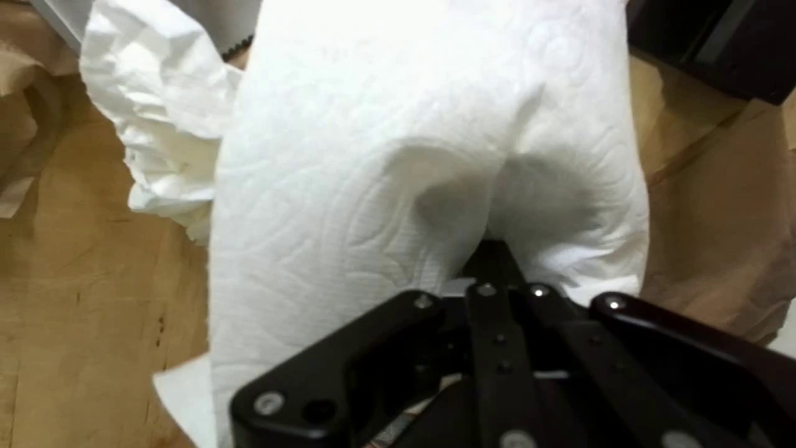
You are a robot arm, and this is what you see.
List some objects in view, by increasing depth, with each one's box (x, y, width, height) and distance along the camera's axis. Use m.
1. crumpled white paper: [80, 0, 162, 243], 0.126 m
2. brown paper: [0, 2, 77, 216], 0.151 m
3. brown paper: [642, 101, 154, 239], 0.310 m

